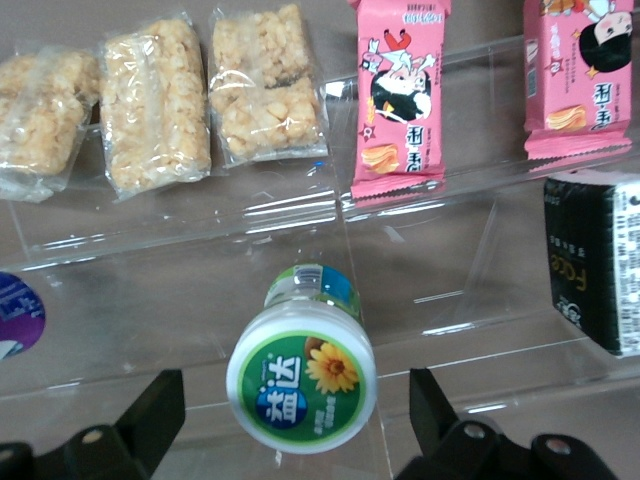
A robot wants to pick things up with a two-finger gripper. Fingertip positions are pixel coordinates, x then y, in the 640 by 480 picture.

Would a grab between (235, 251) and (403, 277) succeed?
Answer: No

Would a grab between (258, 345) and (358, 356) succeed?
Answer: No

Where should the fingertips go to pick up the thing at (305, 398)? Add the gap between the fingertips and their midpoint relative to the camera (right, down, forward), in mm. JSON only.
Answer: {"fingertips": [[219, 336], [398, 363]], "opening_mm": 78, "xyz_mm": [-7, 47, 165]}

